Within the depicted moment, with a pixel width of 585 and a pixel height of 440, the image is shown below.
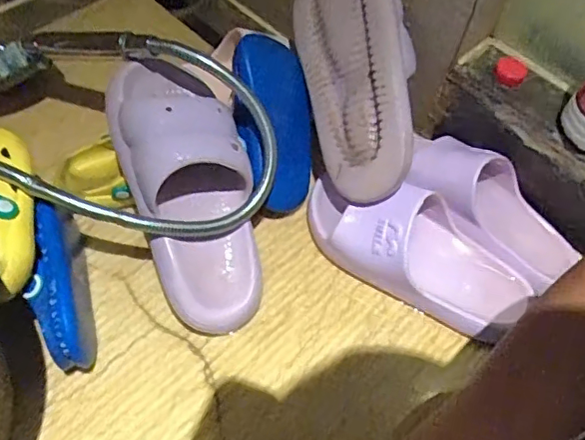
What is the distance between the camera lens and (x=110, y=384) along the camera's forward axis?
490mm

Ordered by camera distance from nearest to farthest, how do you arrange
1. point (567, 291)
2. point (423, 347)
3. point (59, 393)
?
point (567, 291)
point (59, 393)
point (423, 347)

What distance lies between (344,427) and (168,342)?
0.579 feet

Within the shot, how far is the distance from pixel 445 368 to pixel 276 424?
0.16 meters

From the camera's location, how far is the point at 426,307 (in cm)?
52.8

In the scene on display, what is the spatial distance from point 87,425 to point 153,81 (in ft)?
1.04

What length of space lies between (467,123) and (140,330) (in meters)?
0.40

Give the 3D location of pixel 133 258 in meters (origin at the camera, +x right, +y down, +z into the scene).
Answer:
(-0.160, 0.039, 0.561)

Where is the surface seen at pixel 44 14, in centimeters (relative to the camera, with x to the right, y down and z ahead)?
(-34.6, -28.6, 77.9)

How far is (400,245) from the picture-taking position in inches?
19.97

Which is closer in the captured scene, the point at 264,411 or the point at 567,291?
the point at 567,291

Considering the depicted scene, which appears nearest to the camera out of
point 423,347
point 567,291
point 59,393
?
point 567,291

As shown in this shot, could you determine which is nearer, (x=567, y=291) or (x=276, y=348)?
(x=567, y=291)

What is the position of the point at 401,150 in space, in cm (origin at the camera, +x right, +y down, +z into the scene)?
(9.9, -6.3, 50.7)

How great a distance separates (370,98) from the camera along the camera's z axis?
523 millimetres

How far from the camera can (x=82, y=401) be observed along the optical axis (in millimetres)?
479

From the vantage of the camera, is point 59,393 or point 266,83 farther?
point 266,83

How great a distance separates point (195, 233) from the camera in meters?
0.50

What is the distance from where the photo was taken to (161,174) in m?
0.48

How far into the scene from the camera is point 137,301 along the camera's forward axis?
1.746 ft

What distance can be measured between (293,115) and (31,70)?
0.28 meters

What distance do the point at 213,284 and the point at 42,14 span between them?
51.9 centimetres

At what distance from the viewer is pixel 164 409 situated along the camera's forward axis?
48.2cm
